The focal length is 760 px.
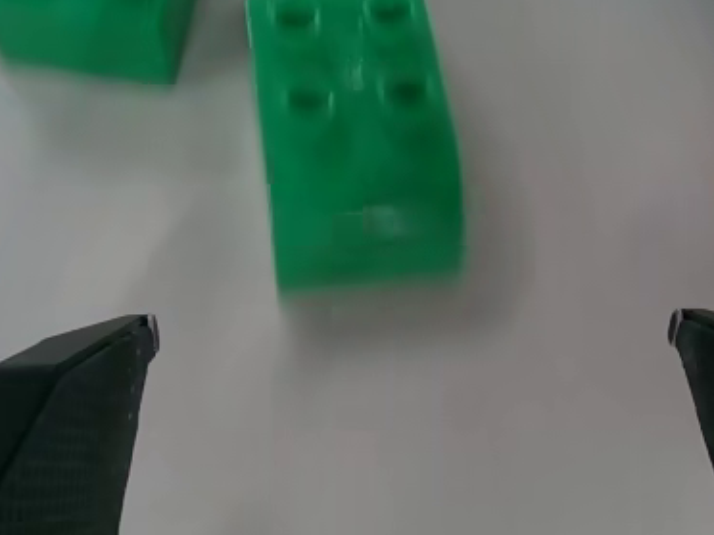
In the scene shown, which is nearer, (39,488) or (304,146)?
(39,488)

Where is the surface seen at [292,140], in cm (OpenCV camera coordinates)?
(-1.1, -2.2, 13.3)

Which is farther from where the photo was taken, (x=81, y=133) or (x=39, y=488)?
(x=81, y=133)

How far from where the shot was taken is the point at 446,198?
131mm

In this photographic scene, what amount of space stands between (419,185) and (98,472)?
72 millimetres

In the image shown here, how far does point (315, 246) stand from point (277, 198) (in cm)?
1.0

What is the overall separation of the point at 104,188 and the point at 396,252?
0.058 m

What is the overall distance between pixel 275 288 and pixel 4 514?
78 mm

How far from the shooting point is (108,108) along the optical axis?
0.504 ft

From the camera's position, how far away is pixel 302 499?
0.123m

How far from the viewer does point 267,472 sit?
0.408 feet

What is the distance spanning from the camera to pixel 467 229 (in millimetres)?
141

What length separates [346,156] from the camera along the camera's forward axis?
0.434 ft

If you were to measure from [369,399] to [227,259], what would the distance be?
0.120 ft

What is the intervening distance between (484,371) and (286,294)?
3.8 centimetres

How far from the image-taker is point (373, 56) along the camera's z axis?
0.140m

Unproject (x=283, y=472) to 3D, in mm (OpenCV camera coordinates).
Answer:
(-12, 34, 125)

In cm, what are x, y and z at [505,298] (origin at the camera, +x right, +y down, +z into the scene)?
(2.7, 0.6, 13.7)

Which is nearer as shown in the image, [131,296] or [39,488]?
[39,488]

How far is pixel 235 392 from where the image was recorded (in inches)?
5.12

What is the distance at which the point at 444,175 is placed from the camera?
132 mm
